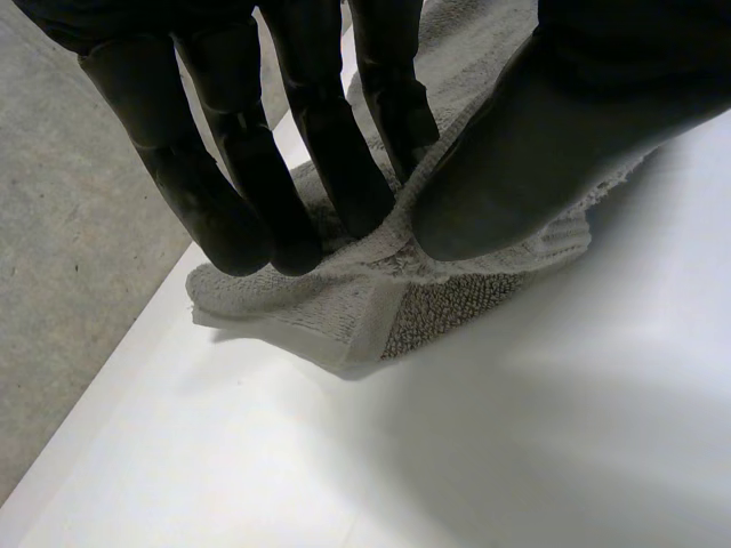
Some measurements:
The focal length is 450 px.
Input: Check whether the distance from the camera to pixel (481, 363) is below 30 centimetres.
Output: Yes
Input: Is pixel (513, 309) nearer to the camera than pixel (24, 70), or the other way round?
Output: Pixel (513, 309)
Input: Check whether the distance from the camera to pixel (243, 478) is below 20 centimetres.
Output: No
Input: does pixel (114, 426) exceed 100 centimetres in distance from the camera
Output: No
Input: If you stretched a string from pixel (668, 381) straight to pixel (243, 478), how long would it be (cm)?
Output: Approximately 20.8 centimetres
